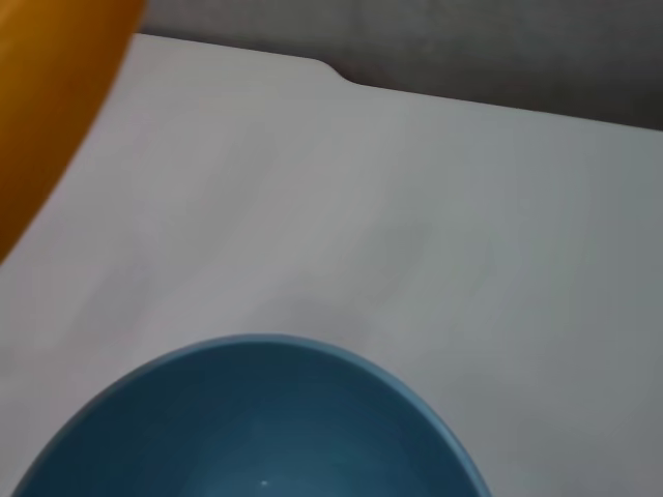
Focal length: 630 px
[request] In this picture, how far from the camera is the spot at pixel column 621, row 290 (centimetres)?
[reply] Estimated at 33.9 cm.
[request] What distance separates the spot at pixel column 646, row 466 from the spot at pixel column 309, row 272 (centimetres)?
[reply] Around 20.6 cm.
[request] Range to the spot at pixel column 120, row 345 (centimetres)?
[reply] It's 38.0 cm away.
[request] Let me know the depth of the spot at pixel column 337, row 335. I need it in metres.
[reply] Approximately 0.354 m.
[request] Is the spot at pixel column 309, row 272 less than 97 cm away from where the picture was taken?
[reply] Yes.
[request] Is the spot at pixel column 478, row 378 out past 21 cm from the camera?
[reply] Yes.
